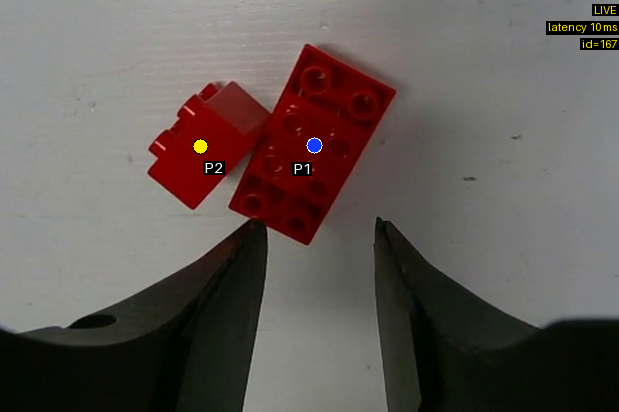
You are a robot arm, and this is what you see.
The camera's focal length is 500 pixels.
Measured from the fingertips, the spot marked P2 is 45mm away.
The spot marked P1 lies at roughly 163mm from the camera.
